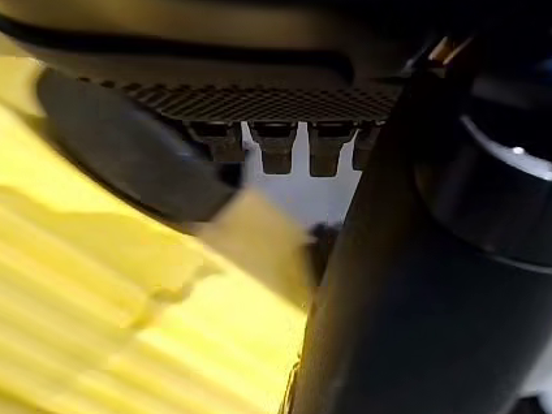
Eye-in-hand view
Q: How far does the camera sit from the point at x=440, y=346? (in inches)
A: 2.6
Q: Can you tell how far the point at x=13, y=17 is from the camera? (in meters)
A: 0.057
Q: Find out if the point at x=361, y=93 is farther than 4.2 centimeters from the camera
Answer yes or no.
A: Yes
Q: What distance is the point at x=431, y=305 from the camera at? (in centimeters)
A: 6.4
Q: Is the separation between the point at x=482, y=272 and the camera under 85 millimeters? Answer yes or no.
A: Yes
